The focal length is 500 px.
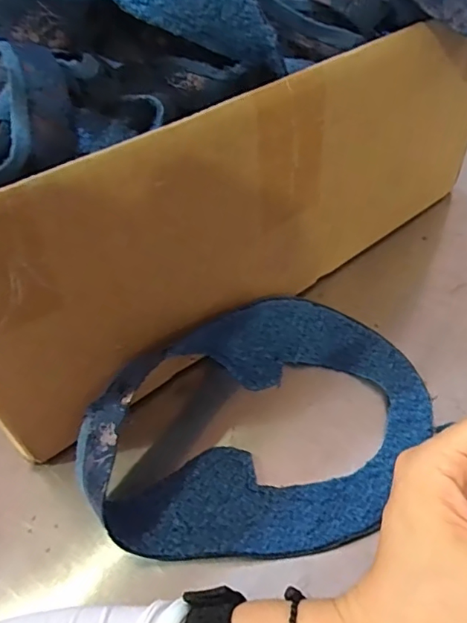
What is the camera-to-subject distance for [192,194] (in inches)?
11.77

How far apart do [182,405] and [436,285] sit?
25.8 centimetres

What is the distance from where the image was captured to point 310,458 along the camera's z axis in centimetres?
35.2

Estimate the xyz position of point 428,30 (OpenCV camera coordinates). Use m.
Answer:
(0.141, -0.204, 0.362)

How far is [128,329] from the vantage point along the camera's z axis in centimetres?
33.4

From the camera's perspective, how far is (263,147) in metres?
0.31

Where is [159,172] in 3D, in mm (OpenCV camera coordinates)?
(-41, -76, 274)

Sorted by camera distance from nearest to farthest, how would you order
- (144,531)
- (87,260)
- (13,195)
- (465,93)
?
(13,195) < (87,260) < (144,531) < (465,93)

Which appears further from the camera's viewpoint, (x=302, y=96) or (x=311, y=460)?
(x=311, y=460)

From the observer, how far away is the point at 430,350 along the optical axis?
417mm

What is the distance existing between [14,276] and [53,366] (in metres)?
0.08

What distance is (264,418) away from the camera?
1.236ft

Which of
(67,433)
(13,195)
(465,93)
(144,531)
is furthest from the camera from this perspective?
(465,93)

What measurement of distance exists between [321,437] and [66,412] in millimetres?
180

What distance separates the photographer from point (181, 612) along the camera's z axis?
0.22 metres

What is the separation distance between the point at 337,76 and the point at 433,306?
0.23m

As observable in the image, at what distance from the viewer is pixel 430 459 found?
8.17 inches

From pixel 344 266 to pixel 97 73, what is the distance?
0.28 m

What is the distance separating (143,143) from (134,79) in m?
0.12

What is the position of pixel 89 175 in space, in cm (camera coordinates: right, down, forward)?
(-7.1, -6.7, 24.6)

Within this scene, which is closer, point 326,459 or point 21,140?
point 21,140

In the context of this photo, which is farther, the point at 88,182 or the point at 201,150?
the point at 201,150

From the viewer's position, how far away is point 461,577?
0.18 metres
